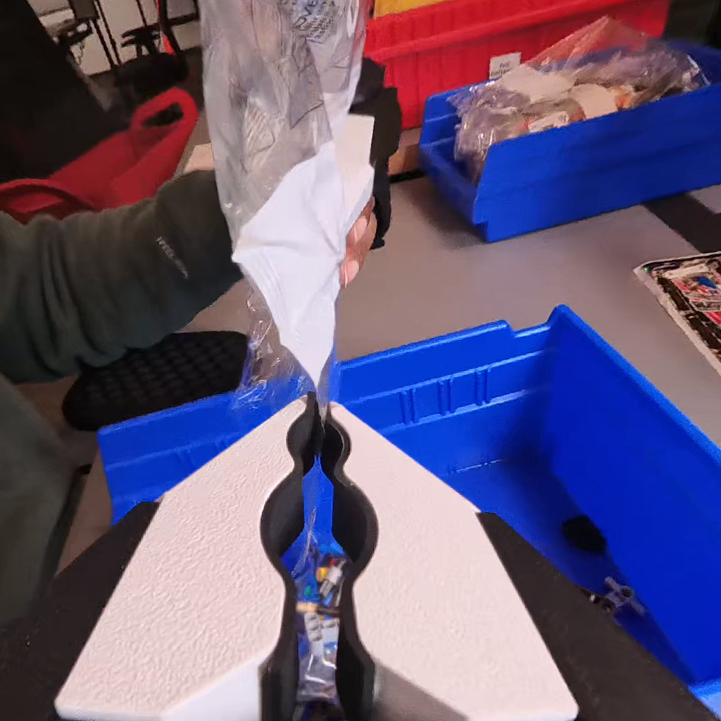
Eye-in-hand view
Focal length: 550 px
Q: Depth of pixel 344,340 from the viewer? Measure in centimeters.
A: 53.0 cm
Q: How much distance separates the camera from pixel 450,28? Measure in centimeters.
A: 101.4 cm
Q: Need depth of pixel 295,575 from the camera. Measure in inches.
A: 10.0 in
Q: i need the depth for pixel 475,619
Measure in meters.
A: 0.071 m
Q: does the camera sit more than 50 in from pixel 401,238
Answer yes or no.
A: no
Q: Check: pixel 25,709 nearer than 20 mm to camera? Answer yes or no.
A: no
